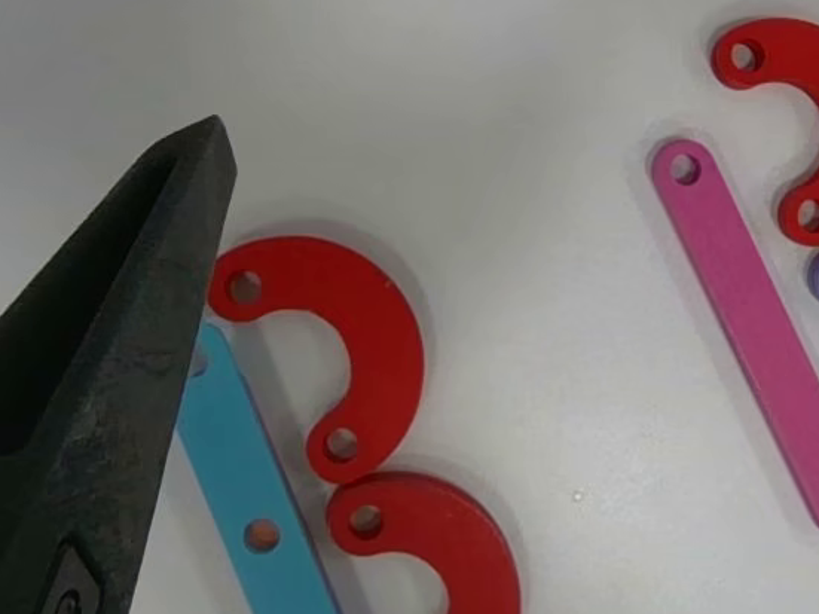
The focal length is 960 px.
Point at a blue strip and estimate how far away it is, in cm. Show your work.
Pixel: (220, 425)
Opposite edges: (223, 540), (296, 511)
Apparent span = √((296 - 223)² + (540 - 511)²) = 79 px
Actual span ≈ 2.1 cm
Distance = focal length · actual span / apparent span = 960 · 2.1 / 79 = 25.5 cm
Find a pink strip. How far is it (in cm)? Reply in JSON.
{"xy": [688, 180], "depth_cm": 28.2}
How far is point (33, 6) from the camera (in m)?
0.26
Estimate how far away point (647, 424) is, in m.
0.28
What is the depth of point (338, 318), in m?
0.26
